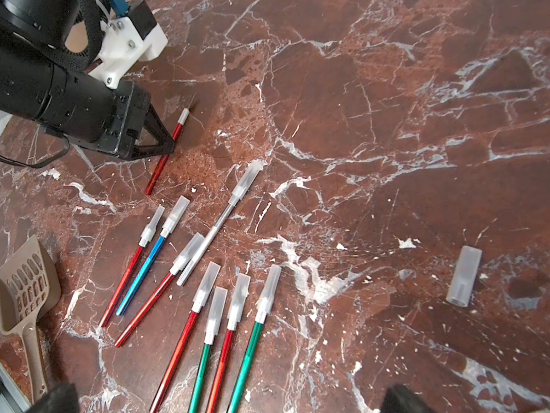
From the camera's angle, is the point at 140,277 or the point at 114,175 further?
the point at 114,175

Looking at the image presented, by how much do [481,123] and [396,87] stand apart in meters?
0.076

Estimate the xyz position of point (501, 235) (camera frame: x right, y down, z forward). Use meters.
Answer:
(0.161, 0.020, 0.256)

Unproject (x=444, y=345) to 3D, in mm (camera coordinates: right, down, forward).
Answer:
(117, 92, 239)

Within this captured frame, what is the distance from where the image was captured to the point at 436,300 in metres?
0.250

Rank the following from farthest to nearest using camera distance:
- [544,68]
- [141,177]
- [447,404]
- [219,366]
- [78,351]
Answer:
[141,177] > [78,351] > [544,68] > [219,366] > [447,404]

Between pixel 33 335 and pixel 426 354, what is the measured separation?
0.399m

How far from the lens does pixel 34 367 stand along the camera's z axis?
12.04 inches

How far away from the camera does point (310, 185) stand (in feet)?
1.019

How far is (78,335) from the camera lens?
1.062 feet

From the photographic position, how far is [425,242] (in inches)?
10.49

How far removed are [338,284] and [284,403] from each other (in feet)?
0.327

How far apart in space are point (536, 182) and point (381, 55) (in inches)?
6.70

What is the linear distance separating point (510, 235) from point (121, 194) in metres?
0.392

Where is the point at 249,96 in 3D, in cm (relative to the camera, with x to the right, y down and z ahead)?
(-3.3, -12.1, 37.4)

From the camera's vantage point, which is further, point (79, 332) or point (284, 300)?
point (79, 332)

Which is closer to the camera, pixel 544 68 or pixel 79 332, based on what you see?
pixel 544 68

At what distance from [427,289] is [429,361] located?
4.7 centimetres

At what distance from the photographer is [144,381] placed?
283 mm

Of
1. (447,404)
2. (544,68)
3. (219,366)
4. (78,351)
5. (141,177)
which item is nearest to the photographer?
(447,404)

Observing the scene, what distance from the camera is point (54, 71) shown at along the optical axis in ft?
0.759

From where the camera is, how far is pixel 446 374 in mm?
232

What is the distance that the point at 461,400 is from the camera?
8.87 inches
